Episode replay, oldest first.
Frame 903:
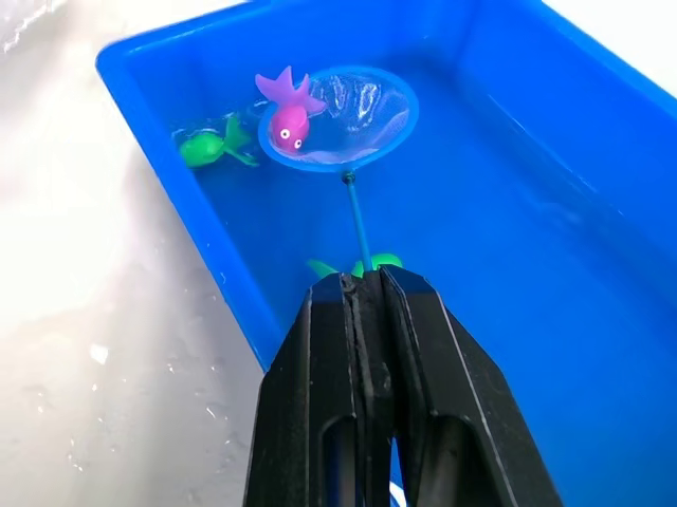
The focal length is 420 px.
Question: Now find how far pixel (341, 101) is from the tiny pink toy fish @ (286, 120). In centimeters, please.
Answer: 2.7 cm

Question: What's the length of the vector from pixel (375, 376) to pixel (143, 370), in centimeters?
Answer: 16.3 cm

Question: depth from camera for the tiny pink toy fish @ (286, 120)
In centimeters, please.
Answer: 19.0 cm

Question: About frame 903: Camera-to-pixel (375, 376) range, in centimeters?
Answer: 6.3 cm

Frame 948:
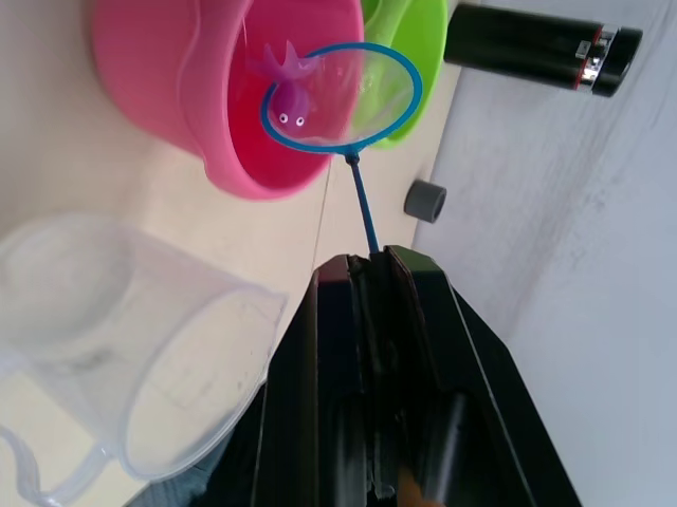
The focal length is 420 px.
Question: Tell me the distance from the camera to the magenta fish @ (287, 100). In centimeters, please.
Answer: 19.4 cm

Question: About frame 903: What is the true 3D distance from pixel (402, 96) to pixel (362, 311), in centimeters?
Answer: 13.7 cm

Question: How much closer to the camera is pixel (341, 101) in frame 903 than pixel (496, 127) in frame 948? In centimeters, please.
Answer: 46.5 cm

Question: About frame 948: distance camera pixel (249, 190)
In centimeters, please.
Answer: 17.8 cm

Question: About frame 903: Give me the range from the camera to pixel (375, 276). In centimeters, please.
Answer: 8.8 cm

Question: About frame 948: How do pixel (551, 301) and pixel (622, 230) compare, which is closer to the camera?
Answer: Pixel (622, 230)

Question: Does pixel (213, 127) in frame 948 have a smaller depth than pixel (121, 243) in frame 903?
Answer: Yes

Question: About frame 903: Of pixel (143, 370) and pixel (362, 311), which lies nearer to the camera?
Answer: Pixel (362, 311)

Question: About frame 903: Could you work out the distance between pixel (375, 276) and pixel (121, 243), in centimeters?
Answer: 18.3 cm

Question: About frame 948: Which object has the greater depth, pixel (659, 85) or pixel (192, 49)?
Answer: Pixel (659, 85)

